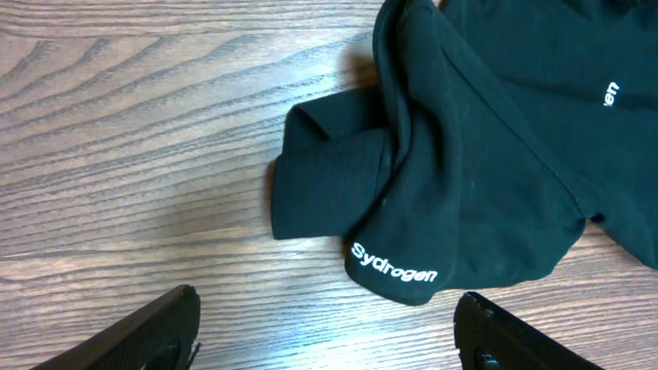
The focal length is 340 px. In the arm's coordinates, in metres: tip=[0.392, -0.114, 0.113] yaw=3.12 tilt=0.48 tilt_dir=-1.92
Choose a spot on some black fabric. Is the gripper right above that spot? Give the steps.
Black fabric: pixel (455, 164)
Spot straight below the gripper: (300, 242)
Error right in the image ~ 0.069 m
Error up in the image ~ 0.045 m
Image right, in the arm's axes = (cos(yaw), sin(yaw)) = (cos(3.12), sin(3.12)) = (-1.000, 0.022)
Image up, in the arm's axes = (-sin(yaw), cos(yaw)) = (-0.022, -1.000)
Move = error right * image right + error up * image up = 0.069 * (-1.000, 0.022) + 0.045 * (-0.022, -1.000) = (-0.070, -0.043) m
New position = tip + move = (0.392, -0.114) + (-0.070, -0.043) = (0.322, -0.157) m
Distance to move = sqrt((-0.070)**2 + (-0.043)**2) = 0.082 m
Lined up (within 0.02 m)? 0.082 >= 0.02, so no
